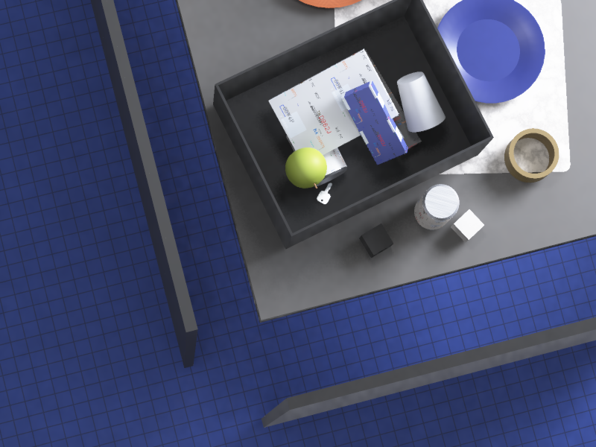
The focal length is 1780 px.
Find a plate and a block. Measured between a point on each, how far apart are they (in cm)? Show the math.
Plate: at (494, 47), depth ≈ 334.0 cm
Block: at (376, 241), depth ≈ 323.4 cm
Difference across the image ≈ 42.6 cm
Depth difference = 334.0 − 323.4 = 10.6 cm
Straight-line distance = √(difference across the image² + depth difference²) = √(42.6² + 10.6²) = 43.9 cm
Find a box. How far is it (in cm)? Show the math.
Pixel: (374, 123)
Opposite edges: (356, 88), (393, 158)
Size in the image = √((393 − 356)² + (158 − 88)²) = 79 px
Physical size ≈ 14.7 cm
Depth = focal length × physical size ÷ size in the image = 1780 × 14.7 ÷ 79 = 331.2 cm
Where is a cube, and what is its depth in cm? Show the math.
Pixel: (467, 226)
Opposite edges: (458, 234), (476, 217)
Size in the image = √((476 − 458)² + (234 − 217)²) = 25 px
Physical size ≈ 4.5 cm
Depth = focal length × physical size ÷ size in the image = 1780 × 4.5 ÷ 25 = 320.4 cm
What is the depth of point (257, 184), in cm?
321.4
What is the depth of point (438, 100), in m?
3.319
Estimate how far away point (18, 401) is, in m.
3.790
